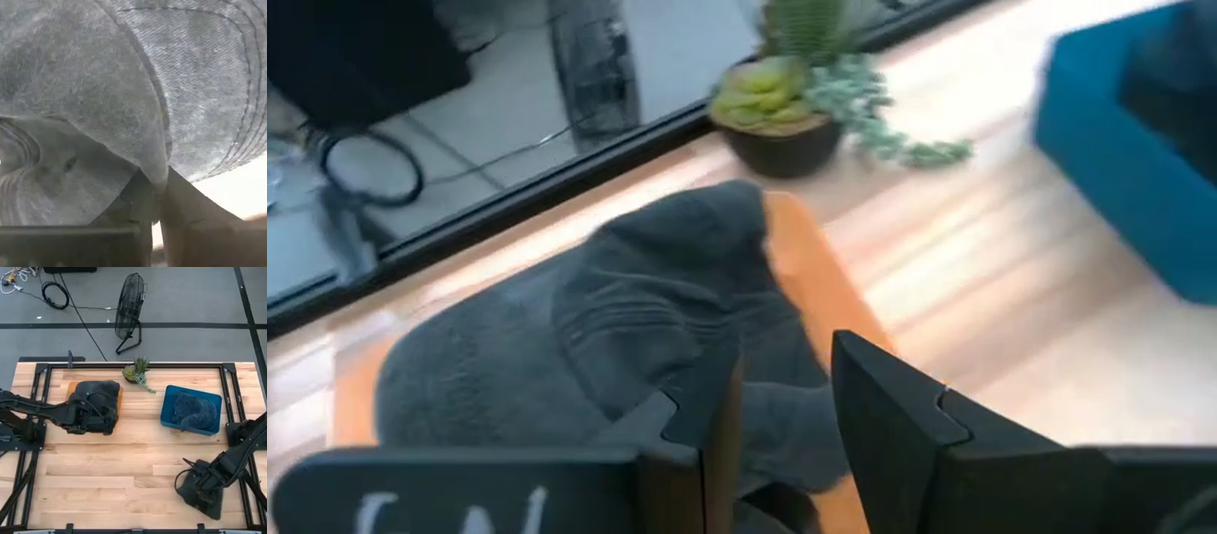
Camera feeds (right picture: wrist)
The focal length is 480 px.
Prompt: How far is the small potted succulent at <785, 103> from where the picture was taken?
[a] 193 millimeters
[b] 474 millimeters
[c] 302 millimeters
Response: [c] 302 millimeters

Prompt: Find how much deeper the spot at pixel <375, 41> is than the spot at pixel <972, 256> in this image.
[a] 2141 millimeters
[b] 988 millimeters
[c] 1455 millimeters
[d] 3152 millimeters
Response: [c] 1455 millimeters

Prompt: The spot at pixel <594, 31> farther than the spot at pixel <792, 321> by?
[a] 1887 millimeters
[b] 988 millimeters
Response: [b] 988 millimeters

